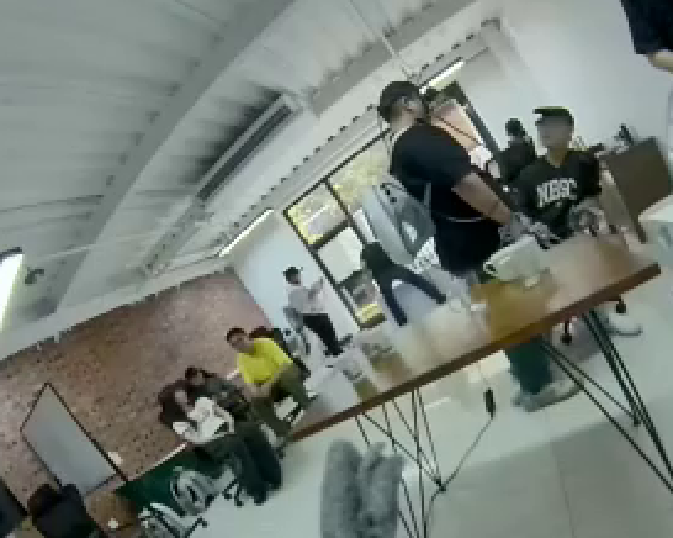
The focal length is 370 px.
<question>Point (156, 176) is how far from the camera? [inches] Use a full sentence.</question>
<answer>The z-distance from the camera to point (156, 176) is 133.6 inches.</answer>
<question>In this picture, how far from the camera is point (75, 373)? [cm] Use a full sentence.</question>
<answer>From the lens, point (75, 373) is about 337.7 centimetres away.</answer>
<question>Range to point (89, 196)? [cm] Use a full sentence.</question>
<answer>Point (89, 196) lies at roughly 312.9 centimetres from the camera.</answer>
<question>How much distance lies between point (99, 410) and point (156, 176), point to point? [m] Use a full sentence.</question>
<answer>As the crow flies, point (99, 410) to point (156, 176) is 2.394 metres.</answer>
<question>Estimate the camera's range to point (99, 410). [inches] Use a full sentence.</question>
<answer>Along the camera's viewing axis, point (99, 410) is 130.4 inches out.</answer>
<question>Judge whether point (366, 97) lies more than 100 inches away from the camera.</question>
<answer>yes</answer>
